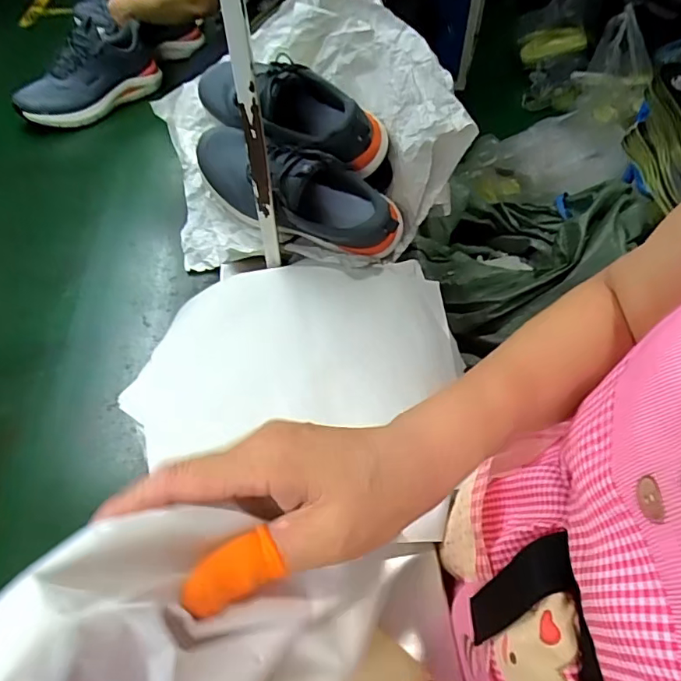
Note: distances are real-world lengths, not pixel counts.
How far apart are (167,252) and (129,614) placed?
0.744 metres

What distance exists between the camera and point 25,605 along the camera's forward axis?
154mm

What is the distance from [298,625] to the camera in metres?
0.216

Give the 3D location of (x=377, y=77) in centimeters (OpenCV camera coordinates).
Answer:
(5.4, -38.3, 73.6)

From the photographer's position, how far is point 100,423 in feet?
2.103

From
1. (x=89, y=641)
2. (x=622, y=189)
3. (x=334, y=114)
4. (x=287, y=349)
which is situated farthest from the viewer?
(x=622, y=189)

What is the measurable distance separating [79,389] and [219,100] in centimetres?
49.4

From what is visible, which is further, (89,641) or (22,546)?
(22,546)

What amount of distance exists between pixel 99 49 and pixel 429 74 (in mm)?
791

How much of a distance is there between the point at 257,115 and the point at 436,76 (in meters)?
0.297

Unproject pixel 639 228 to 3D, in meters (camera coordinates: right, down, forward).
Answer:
(0.601, -0.225, 1.017)

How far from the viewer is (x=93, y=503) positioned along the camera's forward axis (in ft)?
1.952

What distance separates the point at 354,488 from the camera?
21.2 centimetres

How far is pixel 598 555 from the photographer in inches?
9.47

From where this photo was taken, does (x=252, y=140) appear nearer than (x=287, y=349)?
Yes

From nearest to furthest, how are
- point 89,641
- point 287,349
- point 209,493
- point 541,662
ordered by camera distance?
point 89,641 → point 209,493 → point 541,662 → point 287,349

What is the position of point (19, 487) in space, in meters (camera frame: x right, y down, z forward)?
(-0.376, 0.172, 0.592)

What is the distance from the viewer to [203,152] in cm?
76.5

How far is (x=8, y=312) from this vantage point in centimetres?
78.3

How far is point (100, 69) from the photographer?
1.095m

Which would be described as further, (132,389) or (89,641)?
(132,389)

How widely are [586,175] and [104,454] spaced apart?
1.442 metres

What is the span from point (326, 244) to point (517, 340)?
47.1cm
